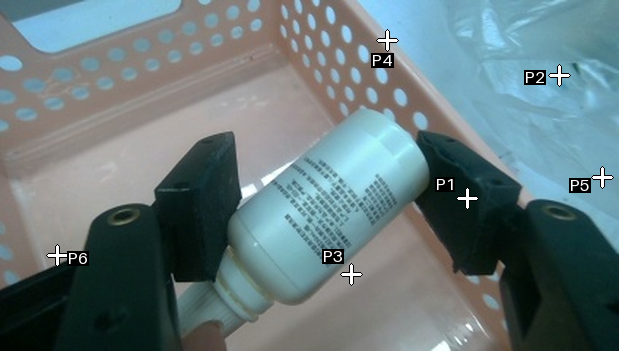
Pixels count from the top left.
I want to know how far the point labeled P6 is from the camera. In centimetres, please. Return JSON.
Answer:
{"result_cm": 17.4}
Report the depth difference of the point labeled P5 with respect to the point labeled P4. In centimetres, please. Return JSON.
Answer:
{"result_cm": 7.6}
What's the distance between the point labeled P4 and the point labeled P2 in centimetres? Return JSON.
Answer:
{"result_cm": 19.9}
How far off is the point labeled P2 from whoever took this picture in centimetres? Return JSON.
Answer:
{"result_cm": 25.4}
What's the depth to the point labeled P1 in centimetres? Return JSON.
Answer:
{"result_cm": 7.1}
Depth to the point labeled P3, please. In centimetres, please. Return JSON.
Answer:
{"result_cm": 18.4}
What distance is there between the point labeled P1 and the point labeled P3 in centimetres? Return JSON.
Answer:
{"result_cm": 12.5}
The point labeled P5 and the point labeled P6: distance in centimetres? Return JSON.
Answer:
{"result_cm": 35.1}
